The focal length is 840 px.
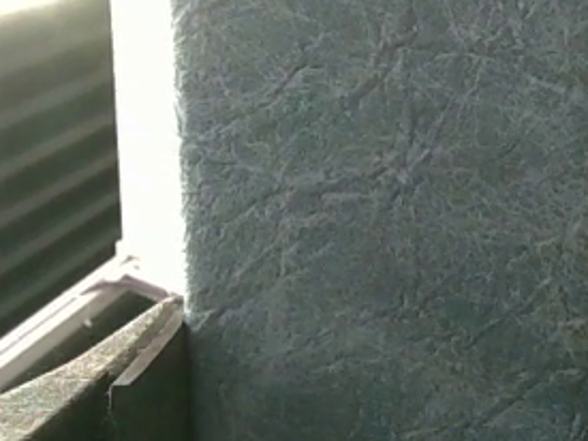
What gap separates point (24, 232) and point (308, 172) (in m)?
2.87

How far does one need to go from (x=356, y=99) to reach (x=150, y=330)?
0.142 feet

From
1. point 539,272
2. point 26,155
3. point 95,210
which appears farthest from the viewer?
point 95,210

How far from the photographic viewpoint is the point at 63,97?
9.041ft

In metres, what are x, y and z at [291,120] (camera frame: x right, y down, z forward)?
(0.000, -0.014, 0.117)

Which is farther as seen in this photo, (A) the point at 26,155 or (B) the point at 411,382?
(A) the point at 26,155

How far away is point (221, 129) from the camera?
0.387 ft

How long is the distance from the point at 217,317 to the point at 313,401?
18mm

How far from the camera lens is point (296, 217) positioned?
0.12 meters

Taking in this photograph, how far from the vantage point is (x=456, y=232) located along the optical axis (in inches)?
4.62

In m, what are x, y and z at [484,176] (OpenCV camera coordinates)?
(0.027, -0.006, 0.116)

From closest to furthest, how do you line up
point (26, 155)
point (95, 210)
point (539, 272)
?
point (539, 272) < point (26, 155) < point (95, 210)

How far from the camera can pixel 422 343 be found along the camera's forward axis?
0.12m

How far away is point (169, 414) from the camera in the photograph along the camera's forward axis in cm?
10.9

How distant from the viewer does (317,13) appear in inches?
4.47

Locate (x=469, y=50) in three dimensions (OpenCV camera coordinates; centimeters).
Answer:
(2.4, -2.3, 11.3)

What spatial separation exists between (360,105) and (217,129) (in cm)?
2.0

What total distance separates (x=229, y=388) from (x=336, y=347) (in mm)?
16

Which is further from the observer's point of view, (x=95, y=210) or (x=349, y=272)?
(x=95, y=210)

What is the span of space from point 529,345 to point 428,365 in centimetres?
1.5

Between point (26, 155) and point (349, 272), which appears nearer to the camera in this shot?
point (349, 272)

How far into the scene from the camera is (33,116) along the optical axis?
2.71 metres

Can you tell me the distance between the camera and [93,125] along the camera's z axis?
2863mm
